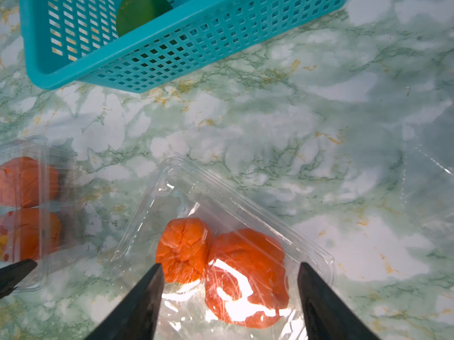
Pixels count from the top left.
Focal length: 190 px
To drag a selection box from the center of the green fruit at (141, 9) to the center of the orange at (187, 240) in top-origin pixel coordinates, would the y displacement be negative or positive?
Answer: Positive.
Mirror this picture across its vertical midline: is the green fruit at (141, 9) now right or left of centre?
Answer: Right.
